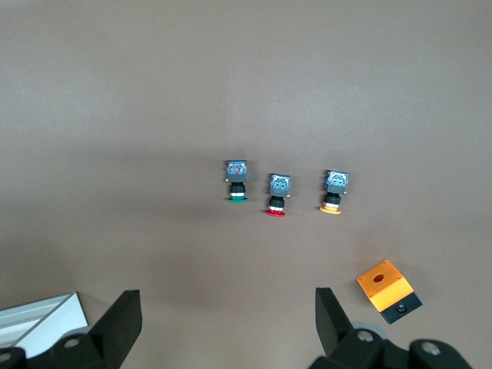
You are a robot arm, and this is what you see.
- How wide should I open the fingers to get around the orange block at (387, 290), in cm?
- about 7.3 cm
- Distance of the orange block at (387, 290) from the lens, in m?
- about 0.516 m
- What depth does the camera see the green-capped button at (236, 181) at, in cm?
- about 54.1 cm
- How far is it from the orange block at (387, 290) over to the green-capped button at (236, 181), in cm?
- about 32.8 cm
